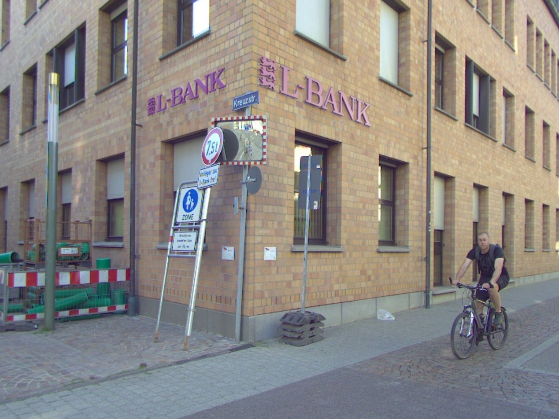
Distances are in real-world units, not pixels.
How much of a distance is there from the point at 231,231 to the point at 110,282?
10.8 ft

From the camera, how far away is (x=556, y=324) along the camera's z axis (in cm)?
935

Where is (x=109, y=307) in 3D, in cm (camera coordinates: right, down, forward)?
(-355, 197, 871)

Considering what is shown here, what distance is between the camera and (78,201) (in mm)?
11156

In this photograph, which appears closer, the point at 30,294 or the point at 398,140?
the point at 30,294

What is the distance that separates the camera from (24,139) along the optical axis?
14386 mm

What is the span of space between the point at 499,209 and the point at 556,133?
10.3 metres

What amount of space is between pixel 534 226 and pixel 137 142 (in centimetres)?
1876

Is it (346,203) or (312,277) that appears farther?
(346,203)

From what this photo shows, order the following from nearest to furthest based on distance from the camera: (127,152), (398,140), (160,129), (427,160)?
(160,129) < (127,152) < (398,140) < (427,160)

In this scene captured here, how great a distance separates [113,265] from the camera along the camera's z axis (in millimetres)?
8744

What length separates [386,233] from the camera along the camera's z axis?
37.8 ft

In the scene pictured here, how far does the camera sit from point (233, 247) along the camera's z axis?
23.3 feet

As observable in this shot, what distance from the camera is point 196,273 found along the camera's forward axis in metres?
6.32

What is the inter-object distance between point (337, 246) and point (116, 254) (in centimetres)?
498

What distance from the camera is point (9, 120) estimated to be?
50.6 ft

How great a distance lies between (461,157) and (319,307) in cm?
825

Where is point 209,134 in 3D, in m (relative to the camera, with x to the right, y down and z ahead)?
(-1.10, -1.14, 6.83)

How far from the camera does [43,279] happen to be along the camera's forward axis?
7.59m

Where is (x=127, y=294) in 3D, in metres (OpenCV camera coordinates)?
(-3.23, 1.73, 8.87)

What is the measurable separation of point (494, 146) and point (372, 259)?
30.9 ft

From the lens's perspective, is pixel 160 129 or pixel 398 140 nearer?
pixel 160 129

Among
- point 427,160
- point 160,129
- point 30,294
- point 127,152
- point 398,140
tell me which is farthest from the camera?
point 427,160
